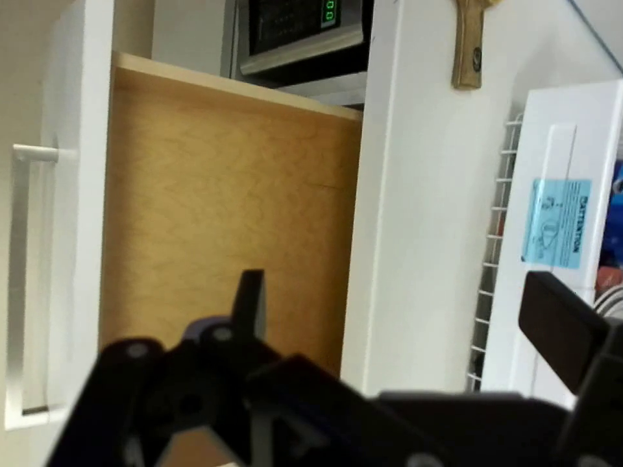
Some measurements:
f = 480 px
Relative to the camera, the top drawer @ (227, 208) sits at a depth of 0.567 metres.
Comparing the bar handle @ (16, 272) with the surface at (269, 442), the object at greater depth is the bar handle @ (16, 272).
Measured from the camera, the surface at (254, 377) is 0.093 metres away.
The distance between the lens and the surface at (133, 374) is 0.098 metres.
